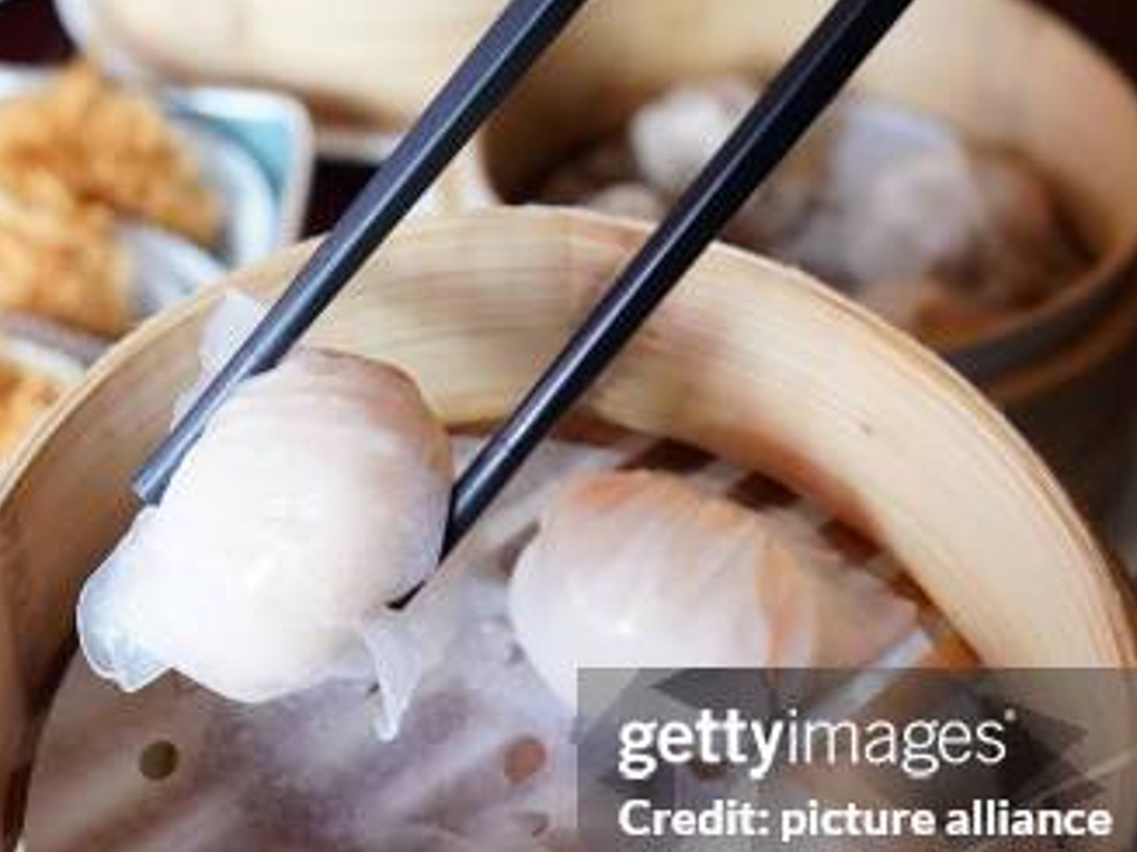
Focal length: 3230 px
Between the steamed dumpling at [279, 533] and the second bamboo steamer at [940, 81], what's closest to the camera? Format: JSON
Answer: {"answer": "steamed dumpling"}
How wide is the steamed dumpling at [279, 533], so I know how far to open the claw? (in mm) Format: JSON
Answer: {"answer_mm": 39}
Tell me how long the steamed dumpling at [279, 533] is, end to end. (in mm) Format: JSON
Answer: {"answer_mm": 61}
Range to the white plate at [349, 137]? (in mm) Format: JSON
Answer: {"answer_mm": 726}
